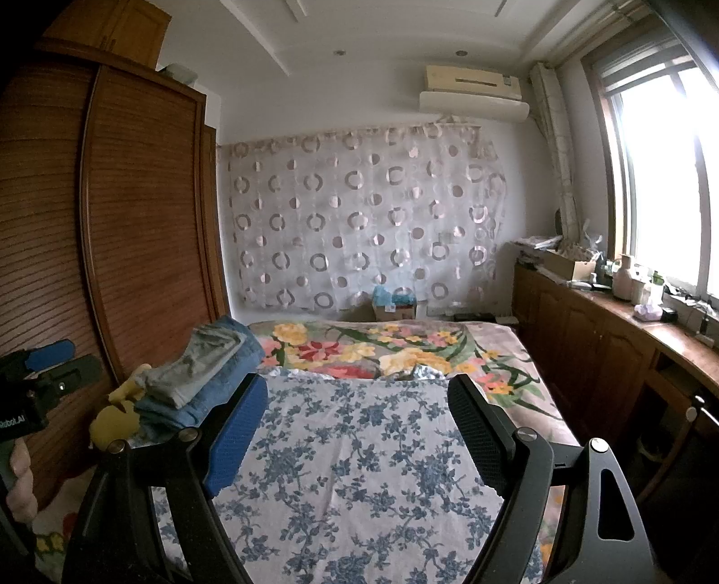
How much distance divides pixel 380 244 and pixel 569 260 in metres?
1.363

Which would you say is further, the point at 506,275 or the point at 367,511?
the point at 506,275

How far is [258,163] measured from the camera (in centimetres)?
202.4

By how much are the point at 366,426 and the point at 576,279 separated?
1.599 m

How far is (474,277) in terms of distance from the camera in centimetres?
206.1

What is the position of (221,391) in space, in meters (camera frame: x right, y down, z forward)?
(-0.254, 0.180, 0.447)

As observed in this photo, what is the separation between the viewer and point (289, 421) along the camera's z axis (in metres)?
0.449

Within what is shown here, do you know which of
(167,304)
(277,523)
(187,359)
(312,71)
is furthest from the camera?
(312,71)

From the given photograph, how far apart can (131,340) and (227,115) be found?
216.6 centimetres

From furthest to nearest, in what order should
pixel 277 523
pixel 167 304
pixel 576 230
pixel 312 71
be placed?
pixel 312 71
pixel 576 230
pixel 167 304
pixel 277 523

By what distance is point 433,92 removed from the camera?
5.111 feet

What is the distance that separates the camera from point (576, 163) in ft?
4.712

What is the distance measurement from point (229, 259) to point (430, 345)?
5.988 feet

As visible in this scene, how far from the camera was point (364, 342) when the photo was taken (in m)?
1.310

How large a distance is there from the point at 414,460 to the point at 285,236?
2029 mm

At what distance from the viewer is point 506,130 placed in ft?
5.758

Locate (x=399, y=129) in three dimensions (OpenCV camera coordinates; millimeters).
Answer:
(306, -1248, 1872)

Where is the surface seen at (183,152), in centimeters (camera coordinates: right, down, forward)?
(-84.7, -69.4, 104.0)

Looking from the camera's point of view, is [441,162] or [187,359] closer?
[187,359]

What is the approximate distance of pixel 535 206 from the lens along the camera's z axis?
1880 millimetres

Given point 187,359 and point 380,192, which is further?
point 380,192

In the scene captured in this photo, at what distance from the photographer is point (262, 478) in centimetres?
31.9

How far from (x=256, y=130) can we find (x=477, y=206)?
1896 millimetres
